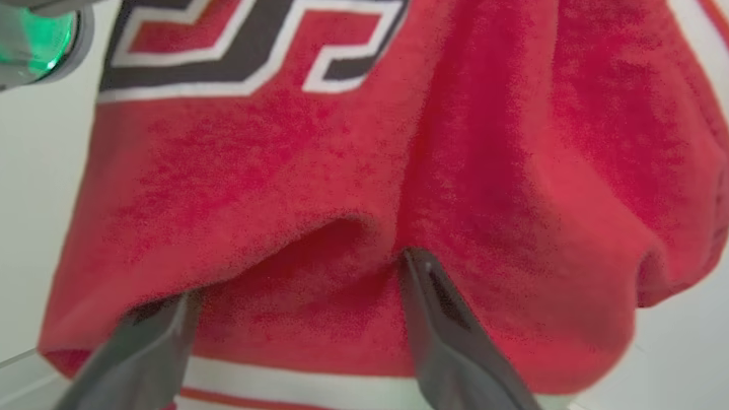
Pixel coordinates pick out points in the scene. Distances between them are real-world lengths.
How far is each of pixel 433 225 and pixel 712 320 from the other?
23.88 inches

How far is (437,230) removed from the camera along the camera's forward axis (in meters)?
0.112

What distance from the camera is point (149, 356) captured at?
0.075m

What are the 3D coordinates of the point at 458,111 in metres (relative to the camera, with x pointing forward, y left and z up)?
(0.105, -0.019, 0.019)

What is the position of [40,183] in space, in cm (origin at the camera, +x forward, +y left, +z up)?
(59.1, 42.1, 2.9)

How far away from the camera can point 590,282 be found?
0.107 m

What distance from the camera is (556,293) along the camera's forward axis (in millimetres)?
111

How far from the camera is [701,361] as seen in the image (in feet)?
1.950

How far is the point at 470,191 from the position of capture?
109 mm

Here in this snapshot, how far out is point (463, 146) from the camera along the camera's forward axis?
10.7cm

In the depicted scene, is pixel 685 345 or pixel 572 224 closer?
pixel 572 224

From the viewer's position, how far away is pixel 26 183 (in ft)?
1.884

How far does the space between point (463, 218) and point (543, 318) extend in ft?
0.096

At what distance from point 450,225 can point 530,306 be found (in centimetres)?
2.6

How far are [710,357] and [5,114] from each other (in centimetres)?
85.2

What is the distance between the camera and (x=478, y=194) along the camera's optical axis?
108mm

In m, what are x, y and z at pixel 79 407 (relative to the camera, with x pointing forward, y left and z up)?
(0.064, 0.040, -0.029)

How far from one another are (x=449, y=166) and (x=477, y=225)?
0.047ft

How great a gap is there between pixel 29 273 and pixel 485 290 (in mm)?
712
